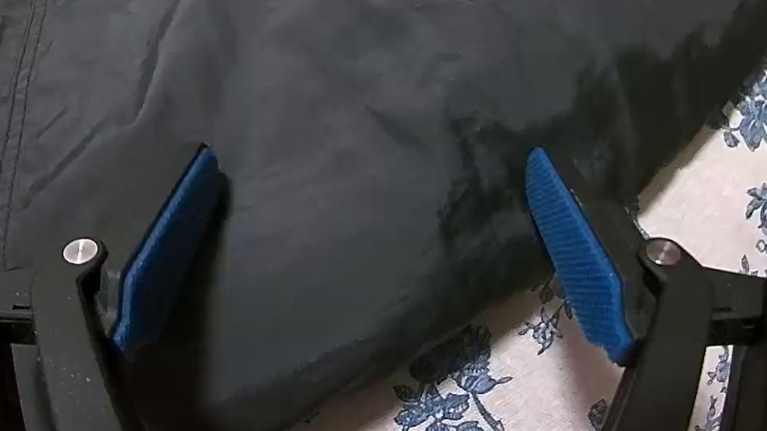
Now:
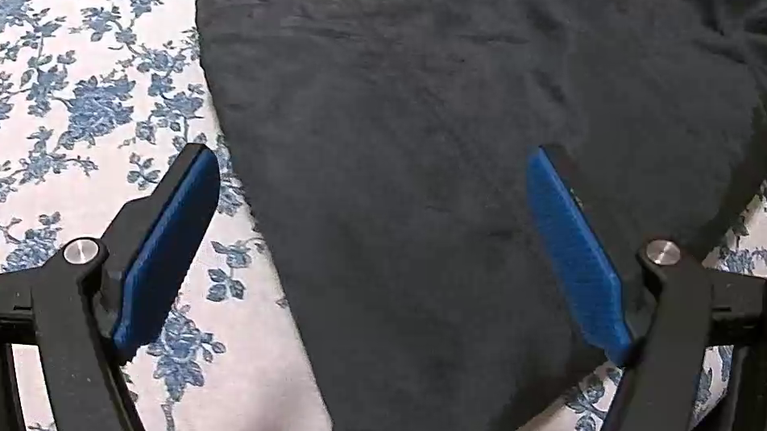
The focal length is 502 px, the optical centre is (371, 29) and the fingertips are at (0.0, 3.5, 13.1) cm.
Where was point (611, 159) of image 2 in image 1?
[586, 88]
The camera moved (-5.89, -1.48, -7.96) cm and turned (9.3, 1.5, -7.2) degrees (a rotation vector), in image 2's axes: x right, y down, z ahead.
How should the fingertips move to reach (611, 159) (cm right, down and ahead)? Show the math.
In image 1: (586, 88)
Lens distortion: too large to triangulate
Depth by eye: about 23.1 cm
Right of the camera: about 12.4 cm
Down from the camera: about 6.7 cm
From the fingertips = (right, down, depth) - fingertips = (12.4, 6.7, 23.1) - (0.0, 3.5, 13.1) = (12.4, 3.2, 10.0) cm
If I closed now, would that point be between the fingertips? no
